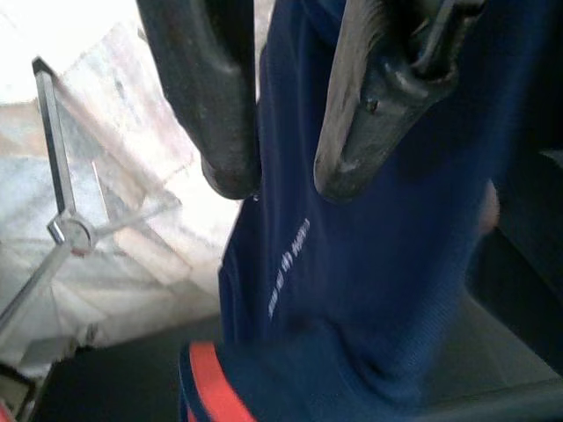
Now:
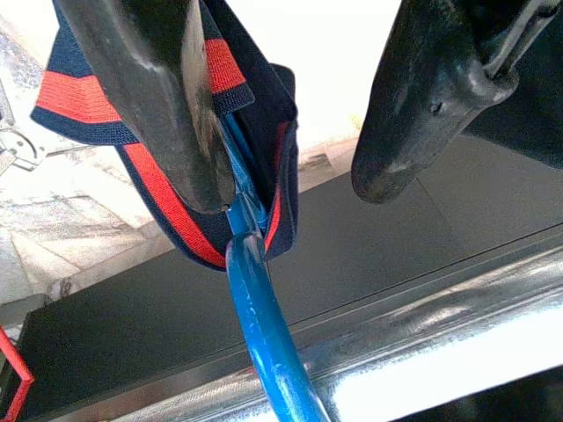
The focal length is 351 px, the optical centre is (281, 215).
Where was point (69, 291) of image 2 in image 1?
[95, 336]
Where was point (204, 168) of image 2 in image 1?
on the gripper
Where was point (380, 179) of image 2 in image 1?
on the gripper
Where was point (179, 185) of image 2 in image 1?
on the gripper
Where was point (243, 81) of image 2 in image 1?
moved
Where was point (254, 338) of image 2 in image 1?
moved
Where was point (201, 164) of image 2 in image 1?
on the gripper
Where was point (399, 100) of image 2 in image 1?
on the gripper
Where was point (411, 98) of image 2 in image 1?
on the gripper
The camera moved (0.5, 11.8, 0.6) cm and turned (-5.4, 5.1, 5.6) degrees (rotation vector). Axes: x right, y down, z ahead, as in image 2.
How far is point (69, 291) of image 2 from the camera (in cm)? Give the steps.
Same point in image 1: (95, 336)
Lens distortion: small
Without the rotation = (95, 336) rotated by (5.4, -5.1, -5.6) degrees = (71, 324)
Parallax in y = 324 - 291 = 33 px
Pixels from centre = 324 - 215 = 109 px
Depth = (focal length * move down - pixels from centre * move ahead) / parallax = (351 * 11.8 - 109 * 0.6) / 33 = (4141.8 - 65.4) / 33 = 4076.4 / 33 = 123.5 cm
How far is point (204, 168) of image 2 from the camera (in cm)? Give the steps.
Same point in image 1: it moves with the camera, so can't triangulate
Depth by eye: about 7.4 cm
